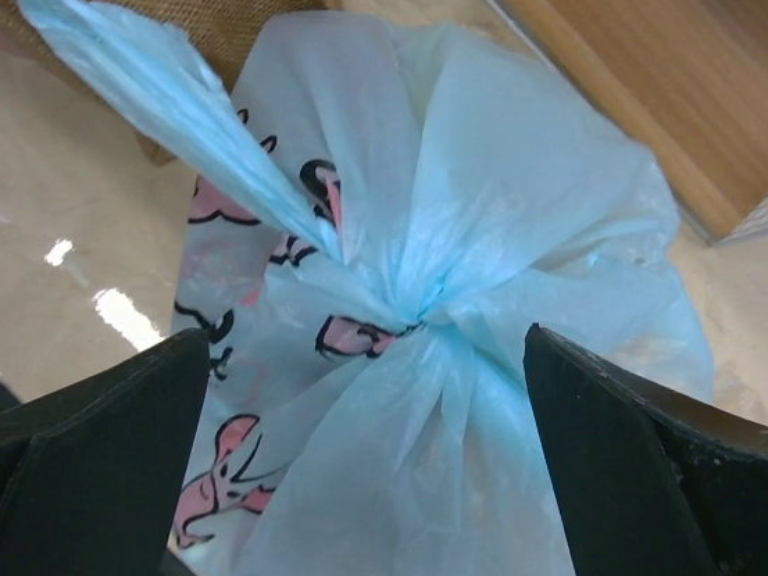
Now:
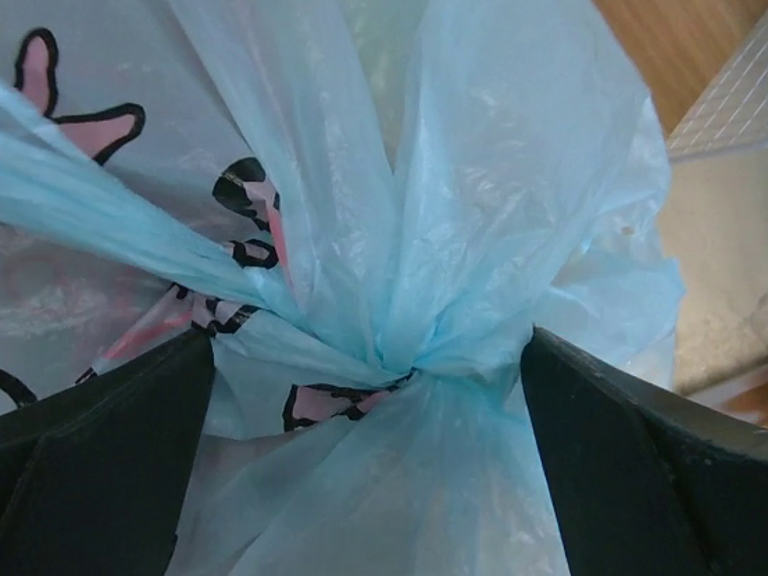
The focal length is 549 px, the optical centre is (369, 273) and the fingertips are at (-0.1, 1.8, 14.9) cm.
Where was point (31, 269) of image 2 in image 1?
[221, 250]
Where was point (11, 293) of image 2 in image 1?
[209, 264]
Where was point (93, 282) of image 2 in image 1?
[249, 261]
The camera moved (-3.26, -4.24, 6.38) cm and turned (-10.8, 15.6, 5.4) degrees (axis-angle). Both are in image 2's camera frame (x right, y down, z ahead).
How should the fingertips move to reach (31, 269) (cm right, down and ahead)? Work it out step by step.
Match in image 1: (221, 250)
Lens distortion: small
Without the rotation = (221, 250) rotated by (10.8, -15.6, -5.4) degrees = (29, 158)
Parallax in y = 158 - 269 = -111 px
Pixels from centre = 158 - 273 = -115 px
Depth = (focal length * move down - pixels from centre * move ahead) / parallax = (549 * (-4.24) - (-115) * 6.38) / (-111) = (-2327.76 - (-733.7)) / (-111) = -1594.06 / (-111) = 14.4 cm
Right of the camera = (x - centre x) * depth / focal length = (31 - 369) * 14.4 / 549 = -8.9 cm
Down from the camera = (y - centre y) * depth / focal length = (269 - 273) * 14.4 / 549 = -0.1 cm
From the fingertips = (right, down, depth) - fingertips = (-8.9, -0.1, 14.4) - (-0.1, 1.8, 14.9) = (-8.8, -1.9, -0.5) cm
Is that point where the fingertips would close? no
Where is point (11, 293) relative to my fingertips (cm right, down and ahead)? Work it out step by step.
Match in image 1: (209, 264)
Lens distortion: small
Without the rotation = (209, 264) rotated by (10.8, -15.6, -5.4) degrees = (17, 176)
Parallax in y = 176 - 293 = -117 px
Pixels from centre = 176 - 273 = -97 px
Depth = (focal length * move down - pixels from centre * move ahead) / parallax = (549 * (-4.24) - (-97) * 6.38) / (-117) = (-2327.76 - (-618.86)) / (-117) = -1708.9 / (-117) = 14.6 cm
Right of the camera: about -9.7 cm
Down from the camera: about 0.5 cm
From the fingertips = (right, down, depth) - fingertips = (-9.7, 0.5, 14.6) - (-0.1, 1.8, 14.9) = (-9.6, -1.3, -0.3) cm
Is that point where the fingertips would close? no
